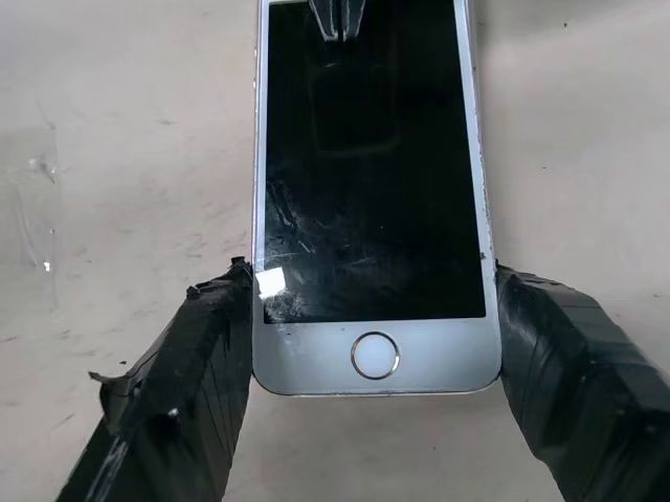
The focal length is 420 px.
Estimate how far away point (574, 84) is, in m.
0.117
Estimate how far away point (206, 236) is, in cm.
11.8
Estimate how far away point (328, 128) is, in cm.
10.4
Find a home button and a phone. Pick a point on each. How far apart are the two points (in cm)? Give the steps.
Home button: at (375, 356), depth: about 9.0 cm
Phone: at (375, 261), depth: about 9.5 cm
Difference across the image: about 2.0 cm
Depth difference = 9.5 - 9.0 = 0.5 cm
Distance = sqrt(difference across the image^2 + depth difference^2) = sqrt(2.0^2 + 0.5^2) = 2.1 cm
